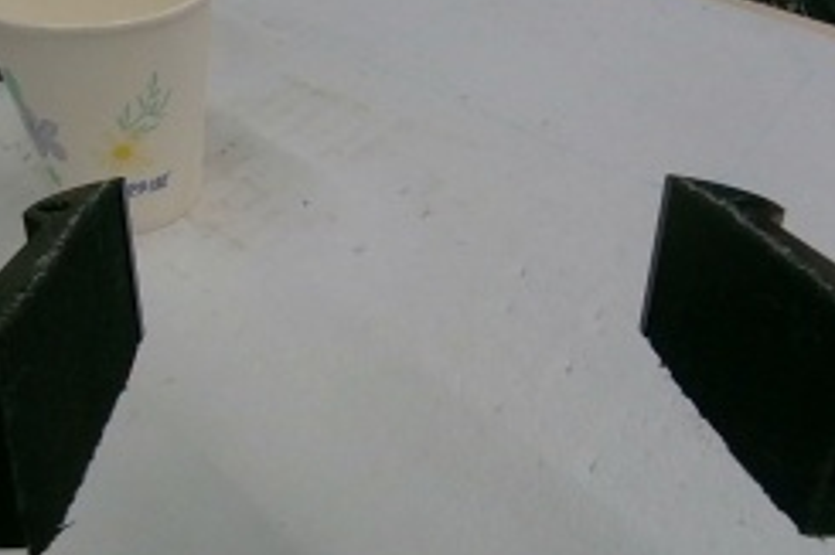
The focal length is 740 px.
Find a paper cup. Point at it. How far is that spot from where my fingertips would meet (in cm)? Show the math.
Where the fingertips would meet: at (391, 308), depth ≈ 11.2 cm
Paper cup: at (90, 1), depth ≈ 25.1 cm
Ahead = object depth − fingertip depth = 25.1 − 11.2 = 13.9 cm
Right of the fingertips ≈ -9.1 cm
Down from the fingertips ≈ -9.6 cm
Total distance = √(ahead² + right² + down²) = √(13.9² + (-9.1)² + (-9.6)²) = 19.2 cm
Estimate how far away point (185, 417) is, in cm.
20.5
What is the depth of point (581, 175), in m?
0.295
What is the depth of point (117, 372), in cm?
10.5
